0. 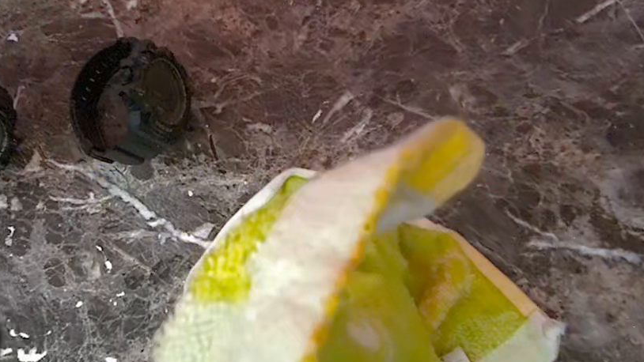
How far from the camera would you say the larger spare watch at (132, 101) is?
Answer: About 302 millimeters.
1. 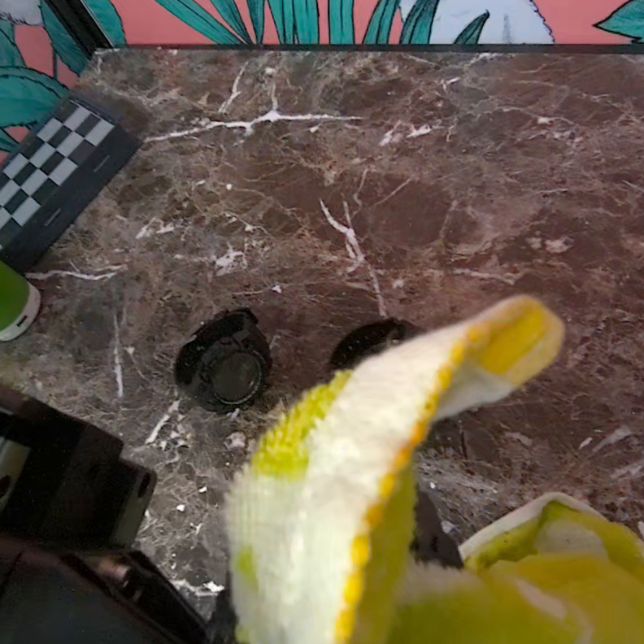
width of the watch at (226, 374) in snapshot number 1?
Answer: My estimate is 72 millimeters.
